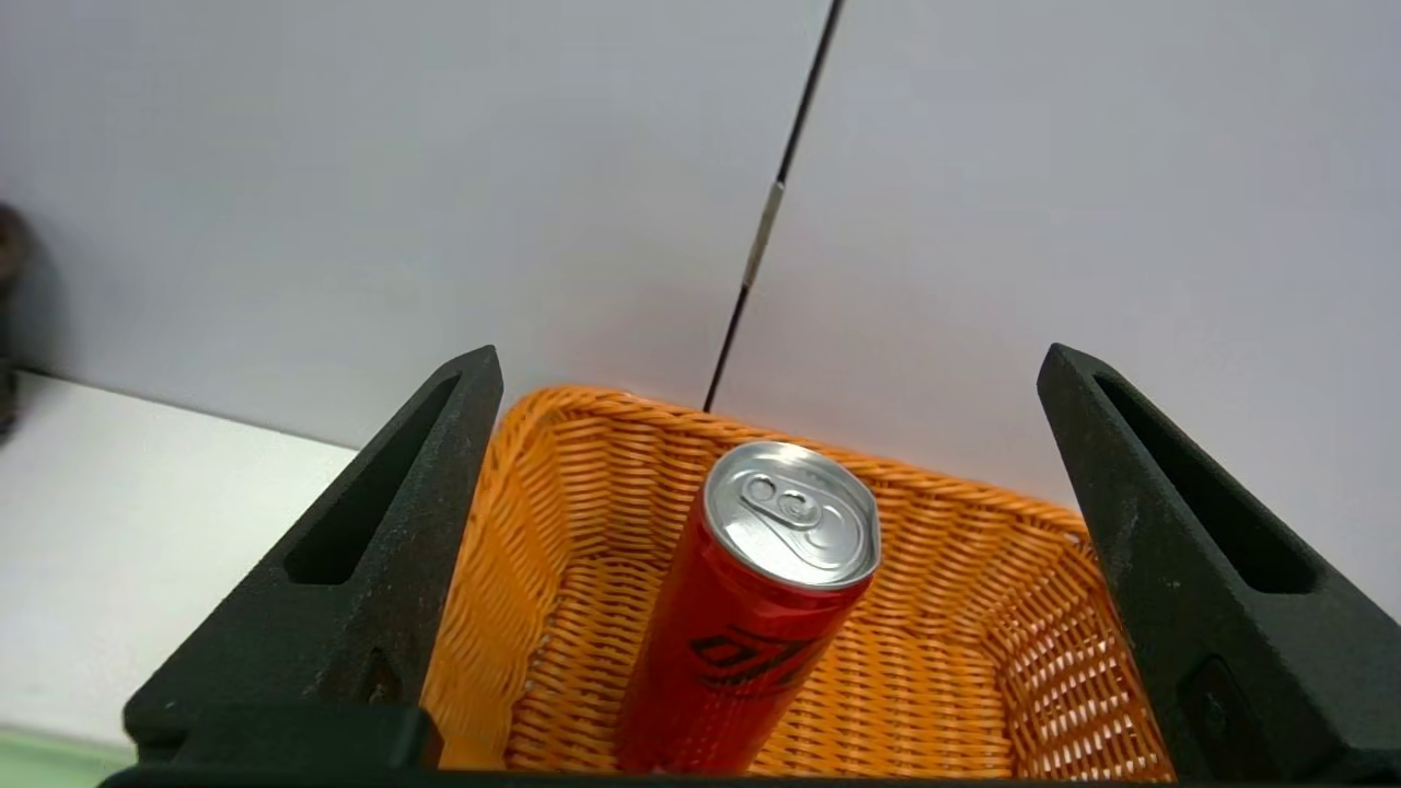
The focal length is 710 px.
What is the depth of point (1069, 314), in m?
0.285
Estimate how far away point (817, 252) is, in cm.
27.9
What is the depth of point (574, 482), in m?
0.333
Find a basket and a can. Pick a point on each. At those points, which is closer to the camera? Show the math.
Basket: at (986, 655), depth ≈ 36.0 cm
Can: at (755, 614), depth ≈ 19.3 cm
Comparison: 19.3 < 36.0
Closer: can
